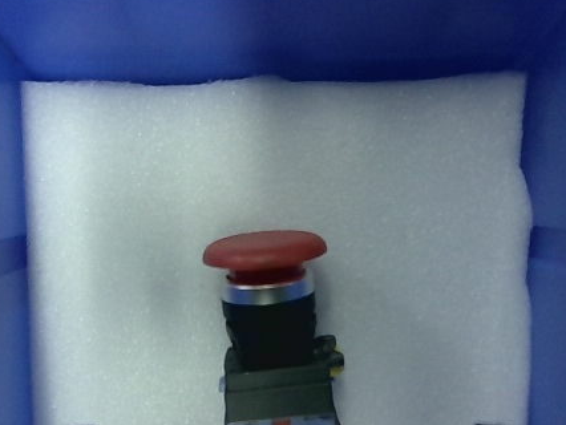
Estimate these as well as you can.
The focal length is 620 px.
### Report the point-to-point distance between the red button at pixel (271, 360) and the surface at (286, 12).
~10.5 centimeters

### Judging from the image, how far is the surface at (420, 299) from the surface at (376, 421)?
Estimated: 4.6 centimeters.

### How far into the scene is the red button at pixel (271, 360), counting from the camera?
Around 18.7 centimeters.

